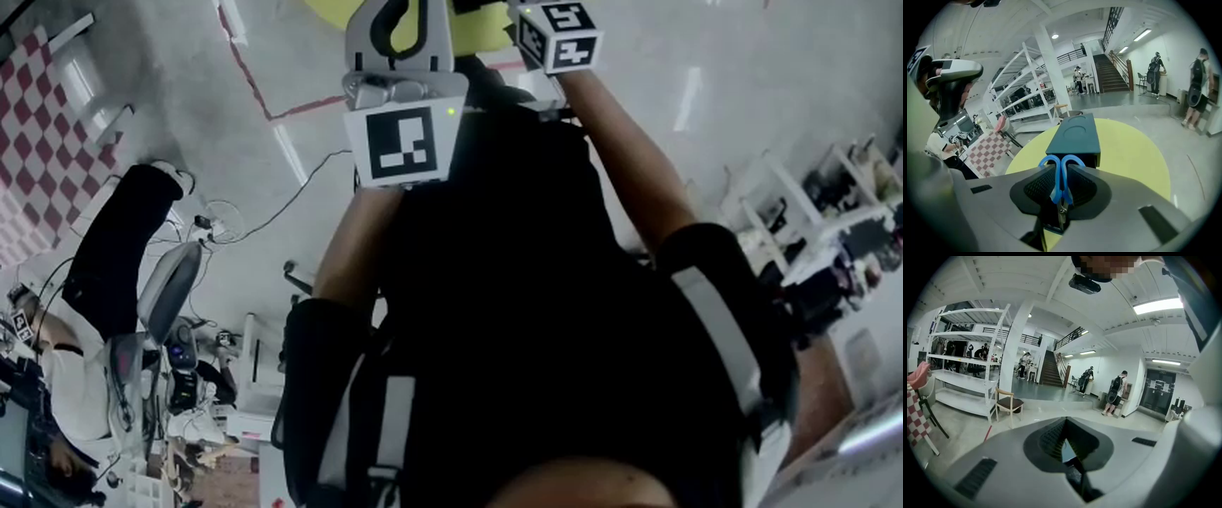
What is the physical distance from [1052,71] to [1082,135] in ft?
5.61

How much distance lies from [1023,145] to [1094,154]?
1.93 meters

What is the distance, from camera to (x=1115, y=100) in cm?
163.0

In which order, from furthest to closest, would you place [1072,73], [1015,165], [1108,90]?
[1072,73] → [1108,90] → [1015,165]

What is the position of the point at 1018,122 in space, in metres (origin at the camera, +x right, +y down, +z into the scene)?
(-2.058, -0.213, 3.107)

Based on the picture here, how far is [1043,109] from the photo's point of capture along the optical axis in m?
1.62

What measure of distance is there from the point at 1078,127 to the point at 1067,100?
1601mm

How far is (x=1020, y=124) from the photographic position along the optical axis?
9.391ft

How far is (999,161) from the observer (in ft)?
4.78

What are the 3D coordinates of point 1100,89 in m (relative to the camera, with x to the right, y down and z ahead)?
(1.548, -1.556, 2.683)

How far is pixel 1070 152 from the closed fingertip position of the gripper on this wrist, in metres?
0.07

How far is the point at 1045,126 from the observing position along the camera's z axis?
188.5 cm

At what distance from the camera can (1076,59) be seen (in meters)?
4.40

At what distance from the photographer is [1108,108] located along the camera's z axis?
4.793 feet

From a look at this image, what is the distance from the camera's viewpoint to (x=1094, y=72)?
8.203ft

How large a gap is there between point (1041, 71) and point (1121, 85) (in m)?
3.21

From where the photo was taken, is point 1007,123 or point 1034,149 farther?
point 1007,123

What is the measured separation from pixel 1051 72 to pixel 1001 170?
2416mm

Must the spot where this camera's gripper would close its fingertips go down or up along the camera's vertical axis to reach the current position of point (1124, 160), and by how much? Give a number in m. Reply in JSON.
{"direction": "down", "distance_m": 0.045}

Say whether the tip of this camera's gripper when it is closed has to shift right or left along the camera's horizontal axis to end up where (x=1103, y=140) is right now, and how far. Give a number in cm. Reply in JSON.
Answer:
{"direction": "right", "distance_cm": 16.1}

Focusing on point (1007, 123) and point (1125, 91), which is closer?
point (1007, 123)

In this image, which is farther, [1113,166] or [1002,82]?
[1002,82]

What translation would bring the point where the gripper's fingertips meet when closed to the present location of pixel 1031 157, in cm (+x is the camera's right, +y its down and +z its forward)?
(-13.0, 7.9, 18.9)

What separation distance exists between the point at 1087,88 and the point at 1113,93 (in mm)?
1334

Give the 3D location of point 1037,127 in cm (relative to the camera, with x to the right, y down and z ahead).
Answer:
(-71.4, -0.5, 200.6)

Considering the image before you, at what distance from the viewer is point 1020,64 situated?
1280mm

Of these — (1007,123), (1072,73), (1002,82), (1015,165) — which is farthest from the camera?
(1072,73)
